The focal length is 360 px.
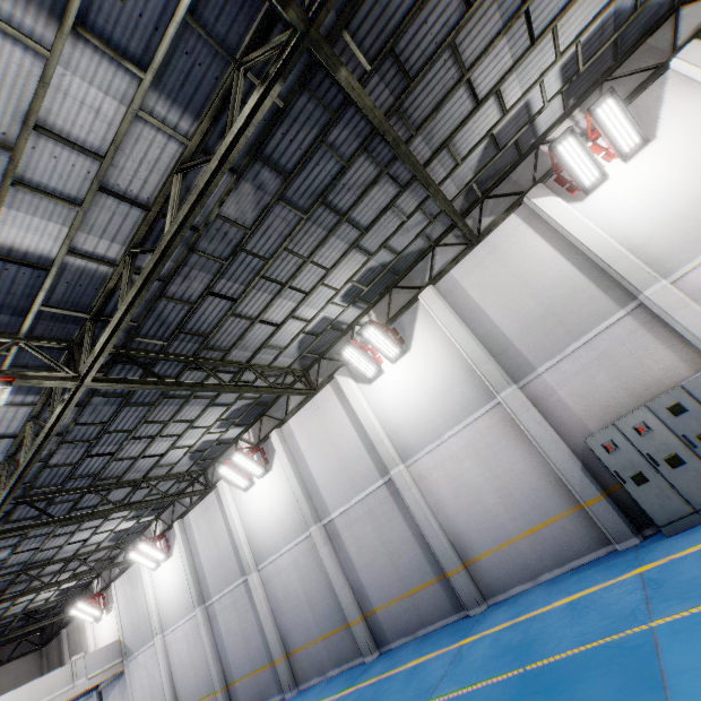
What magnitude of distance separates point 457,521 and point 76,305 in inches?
422

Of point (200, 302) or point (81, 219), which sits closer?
point (81, 219)

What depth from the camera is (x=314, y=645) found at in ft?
40.4

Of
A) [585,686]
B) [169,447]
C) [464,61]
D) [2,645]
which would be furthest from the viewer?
[2,645]

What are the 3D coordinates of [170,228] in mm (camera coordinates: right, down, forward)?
(-3015, -2027, 6022)

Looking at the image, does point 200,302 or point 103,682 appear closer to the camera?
point 200,302

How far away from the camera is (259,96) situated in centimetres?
499

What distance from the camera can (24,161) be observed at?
5232 mm

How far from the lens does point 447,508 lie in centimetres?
1035

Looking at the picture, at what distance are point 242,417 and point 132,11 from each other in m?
12.6

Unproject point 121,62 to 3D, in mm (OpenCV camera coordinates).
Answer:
(-3094, -3882, 4877)

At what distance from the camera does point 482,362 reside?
10083 millimetres

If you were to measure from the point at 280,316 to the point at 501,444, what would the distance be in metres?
7.20

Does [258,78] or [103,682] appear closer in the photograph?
[258,78]

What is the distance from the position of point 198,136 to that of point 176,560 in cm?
1878

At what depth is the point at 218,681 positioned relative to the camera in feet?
47.3

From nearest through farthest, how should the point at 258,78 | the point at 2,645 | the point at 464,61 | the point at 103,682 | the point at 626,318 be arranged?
1. the point at 258,78
2. the point at 464,61
3. the point at 626,318
4. the point at 103,682
5. the point at 2,645

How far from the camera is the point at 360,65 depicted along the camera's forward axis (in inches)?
254

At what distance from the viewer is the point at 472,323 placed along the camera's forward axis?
34.8ft

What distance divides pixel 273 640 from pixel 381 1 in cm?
1801

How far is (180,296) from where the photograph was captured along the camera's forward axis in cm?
850

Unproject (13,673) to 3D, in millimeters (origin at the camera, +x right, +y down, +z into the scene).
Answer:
(-22361, 21375, 23589)

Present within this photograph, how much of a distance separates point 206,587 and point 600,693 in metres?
16.3
